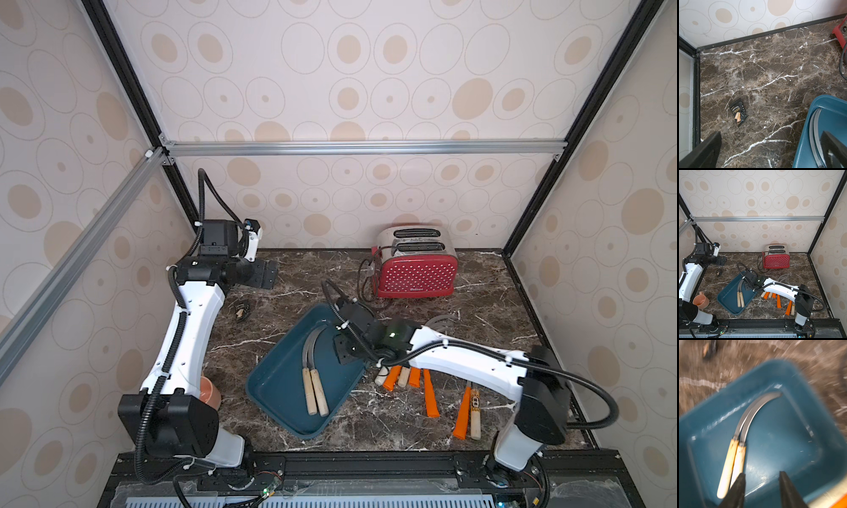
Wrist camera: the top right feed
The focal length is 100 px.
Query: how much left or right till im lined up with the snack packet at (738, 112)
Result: 4.5 inches to the left
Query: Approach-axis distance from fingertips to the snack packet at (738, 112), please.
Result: 7.9 inches
